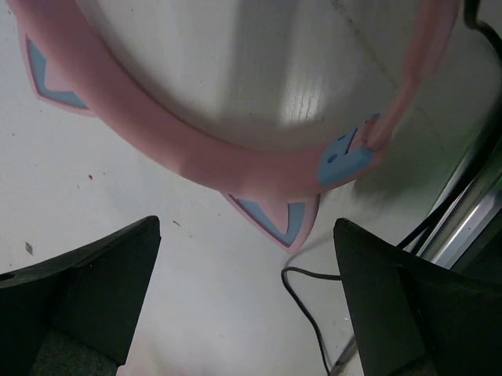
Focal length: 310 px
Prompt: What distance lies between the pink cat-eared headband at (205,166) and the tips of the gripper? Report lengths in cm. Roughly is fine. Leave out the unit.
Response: 4

